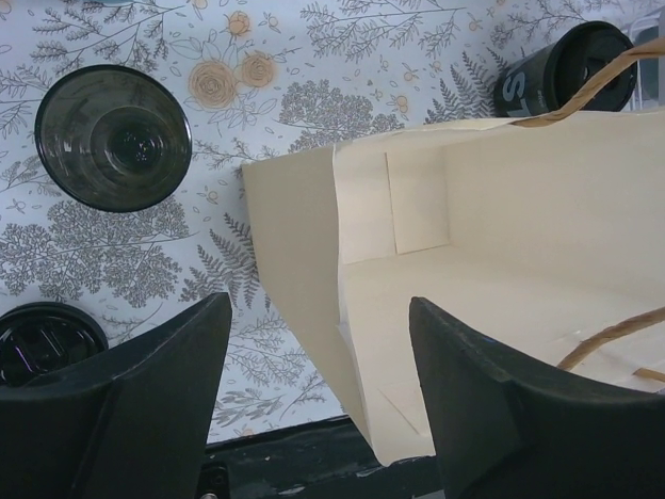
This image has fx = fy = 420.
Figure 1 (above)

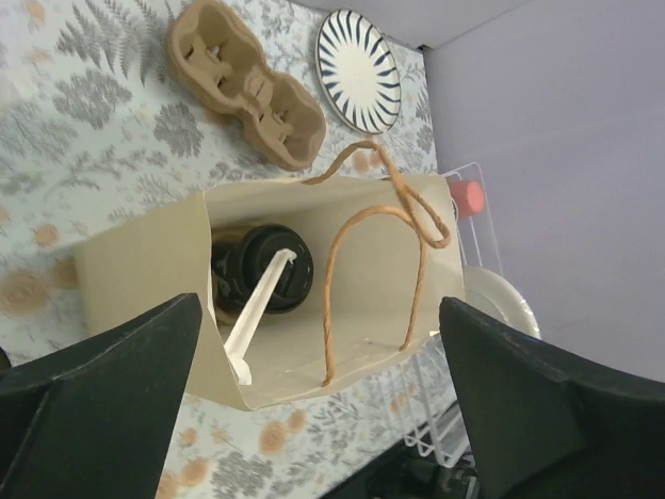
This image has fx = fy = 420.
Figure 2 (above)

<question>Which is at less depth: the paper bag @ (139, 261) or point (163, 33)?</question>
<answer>The paper bag @ (139, 261).</answer>
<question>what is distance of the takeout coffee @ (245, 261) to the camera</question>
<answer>Roughly 39.8cm.</answer>
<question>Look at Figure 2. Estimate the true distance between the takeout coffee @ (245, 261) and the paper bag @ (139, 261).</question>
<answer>Roughly 14.4cm.</answer>
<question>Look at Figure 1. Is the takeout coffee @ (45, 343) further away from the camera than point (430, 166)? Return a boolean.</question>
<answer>False</answer>
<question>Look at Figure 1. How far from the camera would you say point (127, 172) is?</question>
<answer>Roughly 33.8cm.</answer>
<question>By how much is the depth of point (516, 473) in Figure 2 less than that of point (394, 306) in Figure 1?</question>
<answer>22.0cm.</answer>
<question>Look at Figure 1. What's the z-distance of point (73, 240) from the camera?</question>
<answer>Roughly 33.7cm.</answer>
